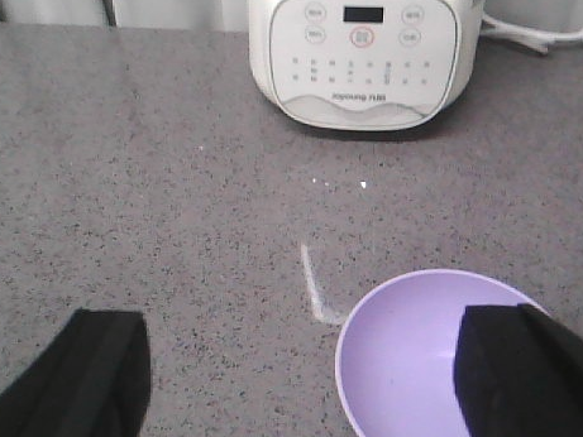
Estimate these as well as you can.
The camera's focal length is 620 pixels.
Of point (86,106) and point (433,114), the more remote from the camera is point (86,106).
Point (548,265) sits 18.0 in from the camera.
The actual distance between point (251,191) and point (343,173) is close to 3.2 in.
